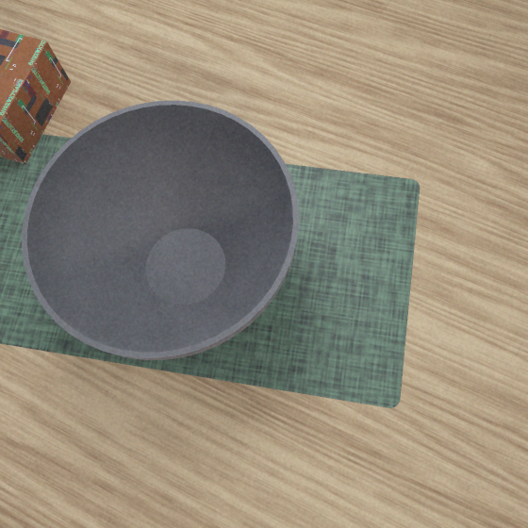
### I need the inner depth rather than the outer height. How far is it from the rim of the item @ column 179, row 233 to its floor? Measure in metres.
0.107

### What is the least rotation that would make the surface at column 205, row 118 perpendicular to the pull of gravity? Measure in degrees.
83

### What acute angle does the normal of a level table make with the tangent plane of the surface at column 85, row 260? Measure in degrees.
36

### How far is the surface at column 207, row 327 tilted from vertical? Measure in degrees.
38

